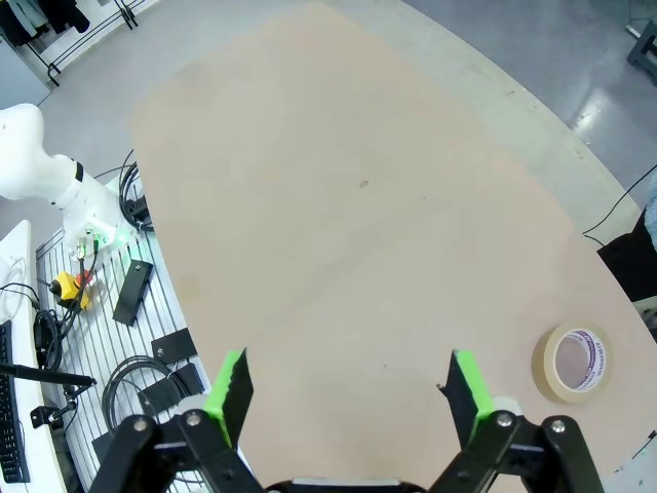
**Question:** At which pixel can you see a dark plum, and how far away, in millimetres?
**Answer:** I can't spot any dark plum.

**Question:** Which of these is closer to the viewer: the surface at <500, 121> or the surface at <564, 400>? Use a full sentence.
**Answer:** Between the surface at <500, 121> and the surface at <564, 400>, the one more in the foreground is the surface at <564, 400>.

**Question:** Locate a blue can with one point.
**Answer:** I don't see any blue can in this image.

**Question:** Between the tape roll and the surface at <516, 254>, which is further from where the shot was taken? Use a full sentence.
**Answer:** Measured from the camera, the farther of the surface at <516, 254> and the tape roll is the surface at <516, 254>.

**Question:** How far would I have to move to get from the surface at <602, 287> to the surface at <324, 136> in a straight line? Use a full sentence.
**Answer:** The surface at <602, 287> and the surface at <324, 136> are 521 millimetres apart.

